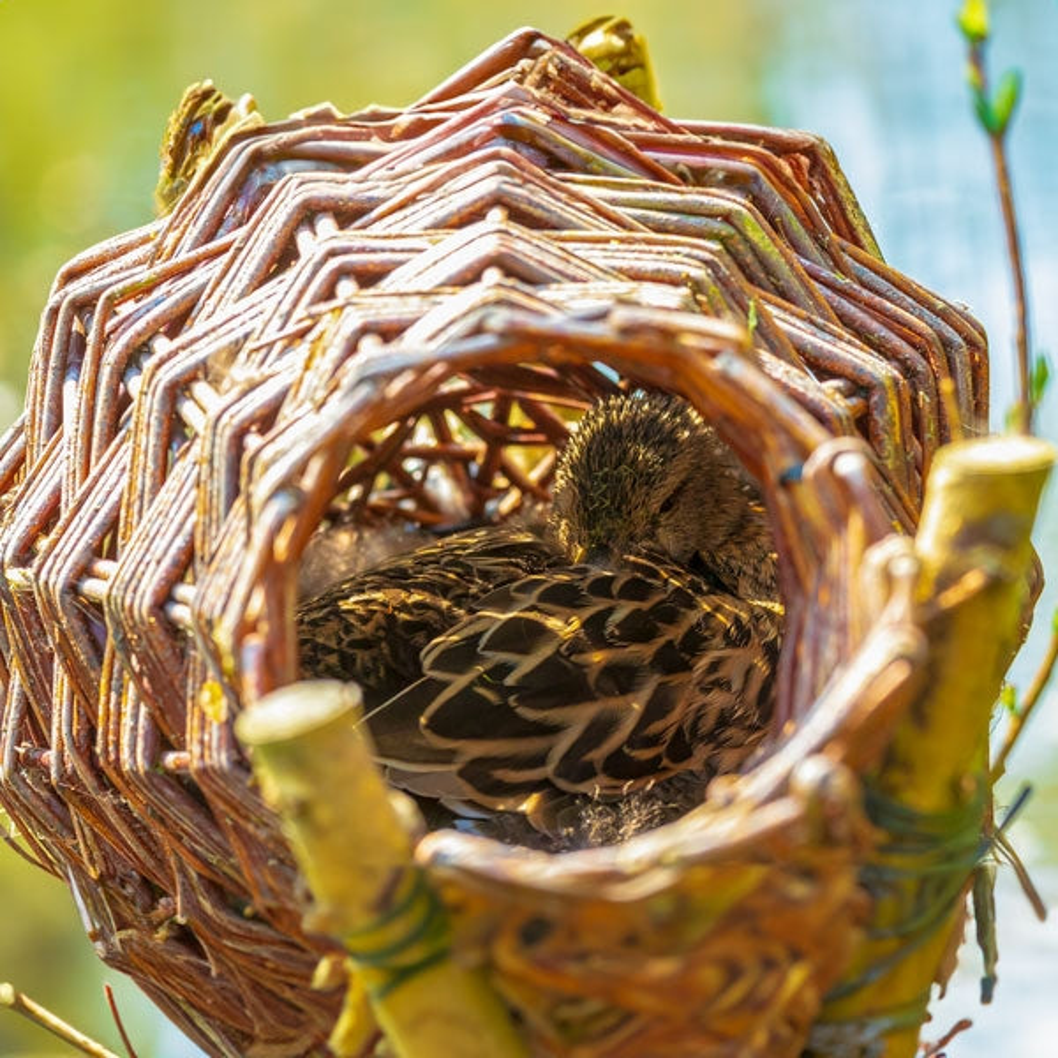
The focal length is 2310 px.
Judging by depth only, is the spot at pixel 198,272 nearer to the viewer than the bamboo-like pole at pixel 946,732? no
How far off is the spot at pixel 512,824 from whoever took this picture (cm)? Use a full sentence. The spot at pixel 512,824 appears at a camera distance of 134.0 centimeters.
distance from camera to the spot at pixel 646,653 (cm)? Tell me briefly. The depth of the spot at pixel 646,653 is 144.8 centimeters.
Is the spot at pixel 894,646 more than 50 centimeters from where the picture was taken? yes
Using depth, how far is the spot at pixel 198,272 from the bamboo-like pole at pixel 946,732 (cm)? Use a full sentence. Measured point to point, the spot at pixel 198,272 and the bamboo-like pole at pixel 946,732 are 56.7 centimeters apart.
